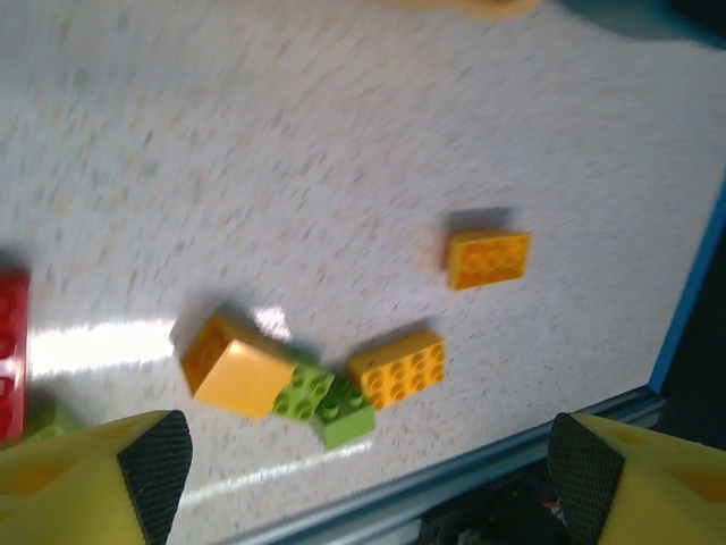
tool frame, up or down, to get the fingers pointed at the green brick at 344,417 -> down
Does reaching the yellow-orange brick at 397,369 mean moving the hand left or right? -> right
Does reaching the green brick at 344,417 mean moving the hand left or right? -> left
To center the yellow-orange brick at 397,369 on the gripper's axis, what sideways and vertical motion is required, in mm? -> 17 right, then 102 down
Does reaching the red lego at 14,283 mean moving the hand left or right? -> left
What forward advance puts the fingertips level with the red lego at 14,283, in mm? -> 72
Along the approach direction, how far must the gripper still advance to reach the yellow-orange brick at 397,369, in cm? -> 14.5
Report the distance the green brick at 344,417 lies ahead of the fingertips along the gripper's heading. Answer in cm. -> 11.5
